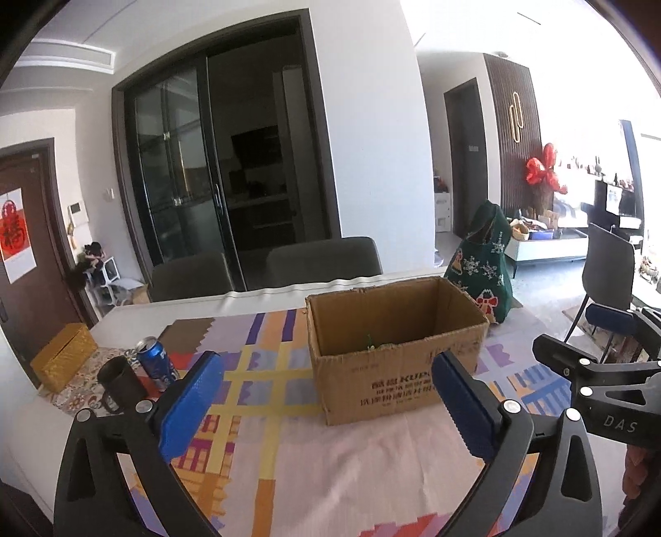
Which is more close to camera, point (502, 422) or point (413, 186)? Point (502, 422).
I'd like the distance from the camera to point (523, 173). Around 1.87 m.
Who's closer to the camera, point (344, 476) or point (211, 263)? Point (344, 476).
